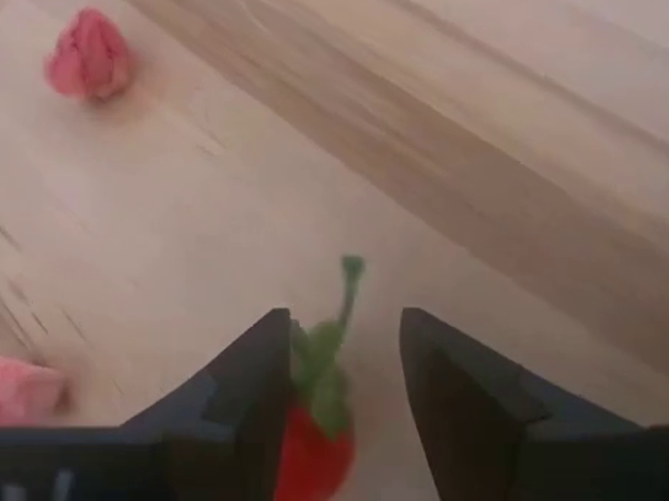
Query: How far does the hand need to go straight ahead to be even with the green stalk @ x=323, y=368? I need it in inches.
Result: Around 0.5 inches.
